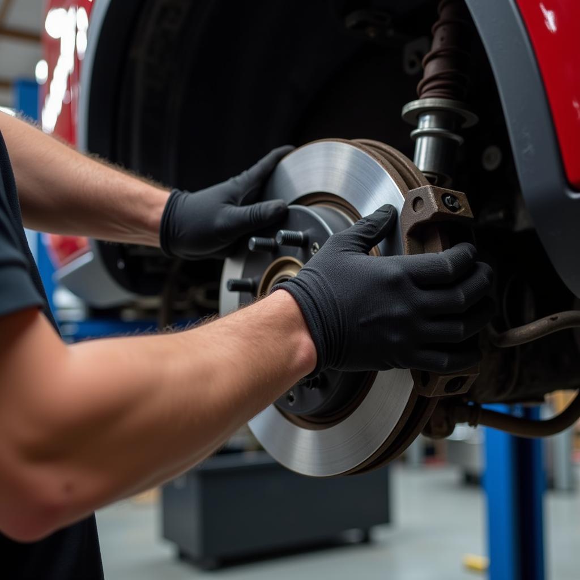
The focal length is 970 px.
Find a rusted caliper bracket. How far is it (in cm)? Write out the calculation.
Pixel: (434, 239)
Edges: (429, 185), (443, 395)
Size in the image = √((443 - 429)² + (395 - 185)²) = 210 px
Physical size ≈ 18.9 cm
Distance = focal length · physical size / size in the image = 970 · 18.9 / 210 = 87.3 cm
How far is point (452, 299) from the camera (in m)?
0.84
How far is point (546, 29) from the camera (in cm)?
80.4
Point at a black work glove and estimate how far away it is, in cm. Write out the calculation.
Pixel: (391, 303)
Edges: (274, 287), (490, 316)
Size in the image = √((490 - 274)² + (316 - 287)²) = 218 px
Physical size ≈ 19.1 cm
Distance = focal length · physical size / size in the image = 970 · 19.1 / 218 = 85.0 cm
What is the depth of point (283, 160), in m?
1.05
